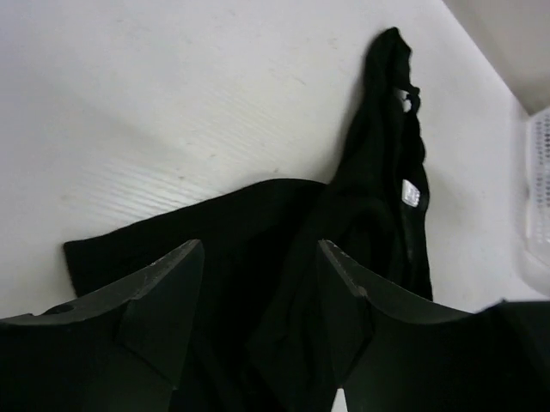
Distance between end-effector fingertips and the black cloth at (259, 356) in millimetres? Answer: Approximately 95 mm
